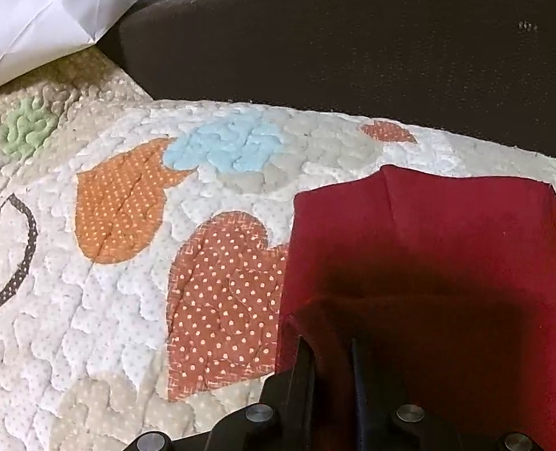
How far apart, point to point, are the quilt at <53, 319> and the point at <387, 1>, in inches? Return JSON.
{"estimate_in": 12.5}
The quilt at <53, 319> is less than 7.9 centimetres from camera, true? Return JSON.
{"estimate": false}
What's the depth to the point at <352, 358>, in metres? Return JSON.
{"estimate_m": 0.098}
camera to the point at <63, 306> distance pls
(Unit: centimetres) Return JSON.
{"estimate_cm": 16.9}
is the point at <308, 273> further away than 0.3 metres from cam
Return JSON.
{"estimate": false}
